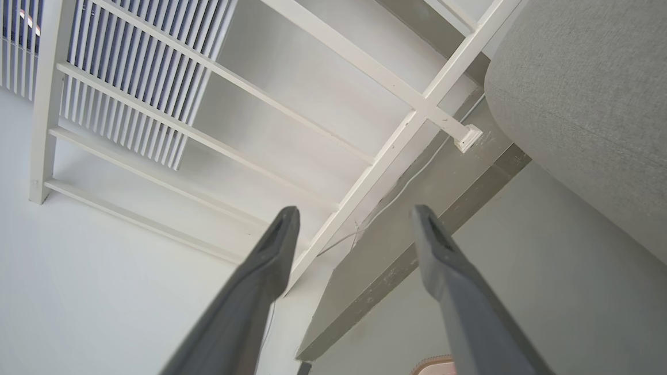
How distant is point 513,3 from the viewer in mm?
593

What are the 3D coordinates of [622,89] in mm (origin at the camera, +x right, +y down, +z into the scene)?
(216, -73, 195)

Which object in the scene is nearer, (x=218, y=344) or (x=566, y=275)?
(x=218, y=344)

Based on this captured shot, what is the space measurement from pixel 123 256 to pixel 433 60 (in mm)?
1192

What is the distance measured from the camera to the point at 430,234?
0.092 meters

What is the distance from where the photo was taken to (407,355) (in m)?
0.695

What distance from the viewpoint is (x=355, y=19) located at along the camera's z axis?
33.14 inches

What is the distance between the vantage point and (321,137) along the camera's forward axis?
40.19 inches

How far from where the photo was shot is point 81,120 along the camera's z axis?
2.759 ft

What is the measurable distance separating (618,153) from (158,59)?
87.6 centimetres

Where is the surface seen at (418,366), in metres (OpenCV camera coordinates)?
(0.147, 0.309, 0.473)

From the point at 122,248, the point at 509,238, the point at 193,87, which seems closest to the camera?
the point at 509,238

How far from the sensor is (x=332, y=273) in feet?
3.845

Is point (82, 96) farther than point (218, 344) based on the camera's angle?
Yes

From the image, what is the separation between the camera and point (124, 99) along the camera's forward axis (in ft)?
2.501

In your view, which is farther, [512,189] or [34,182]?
[34,182]

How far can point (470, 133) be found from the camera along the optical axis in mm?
748

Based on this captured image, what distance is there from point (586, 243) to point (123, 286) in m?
1.235

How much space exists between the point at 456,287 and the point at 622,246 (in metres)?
0.538

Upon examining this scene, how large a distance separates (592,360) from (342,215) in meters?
0.641

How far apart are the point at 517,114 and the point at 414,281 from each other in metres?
0.591

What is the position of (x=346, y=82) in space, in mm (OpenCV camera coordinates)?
(43, -342, 929)

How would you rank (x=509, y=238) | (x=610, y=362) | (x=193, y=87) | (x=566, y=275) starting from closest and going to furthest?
(x=610, y=362) < (x=566, y=275) < (x=509, y=238) < (x=193, y=87)
